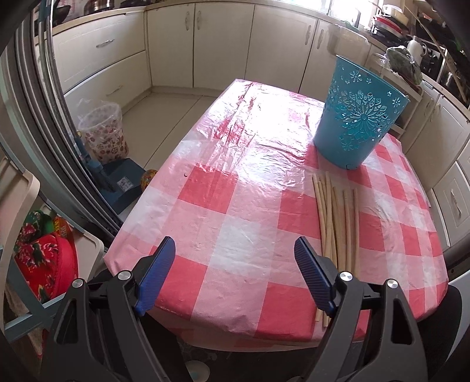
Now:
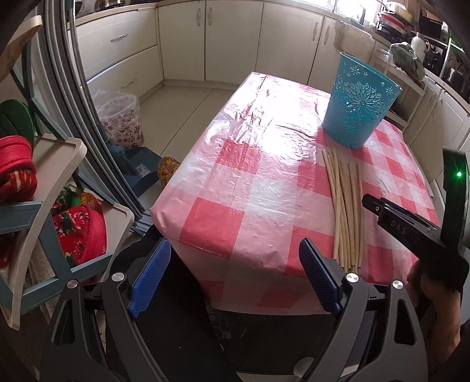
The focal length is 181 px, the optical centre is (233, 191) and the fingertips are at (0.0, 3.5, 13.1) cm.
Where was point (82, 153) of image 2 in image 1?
[34, 192]
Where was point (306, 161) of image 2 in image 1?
[292, 191]
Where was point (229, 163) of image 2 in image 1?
[195, 199]
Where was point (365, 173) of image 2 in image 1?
[363, 201]
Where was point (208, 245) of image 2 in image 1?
[164, 304]
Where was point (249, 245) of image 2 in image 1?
[212, 308]
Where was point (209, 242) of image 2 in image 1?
[165, 302]
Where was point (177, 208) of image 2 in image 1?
[131, 258]
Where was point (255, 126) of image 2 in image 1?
[231, 146]
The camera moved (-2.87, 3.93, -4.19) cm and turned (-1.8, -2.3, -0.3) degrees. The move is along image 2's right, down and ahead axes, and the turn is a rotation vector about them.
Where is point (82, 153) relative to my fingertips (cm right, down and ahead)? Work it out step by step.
Same point in image 1: (34, 192)
Lens distortion: too large to triangulate
Depth ≈ 14.4 cm
Right of the camera ≈ -16.6 cm
Down from the camera ≈ -4.1 cm
From the fingertips = (right, down, depth) - fingertips = (-16.6, -4.1, 14.4) - (0.0, 3.5, 13.1) = (-16.6, -7.6, 1.3) cm
Is that point where the fingertips would close? no
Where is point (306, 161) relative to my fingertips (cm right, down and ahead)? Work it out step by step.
Same point in image 1: (292, 191)
Lens distortion: too large to triangulate
Depth ≈ 25.3 cm
Right of the camera ≈ 11.0 cm
Down from the camera ≈ -4.5 cm
From the fingertips = (right, down, depth) - fingertips = (11.0, -4.5, 25.3) - (0.0, 3.5, 13.1) = (11.0, -8.0, 12.2) cm
Is that point where the fingertips would close? no
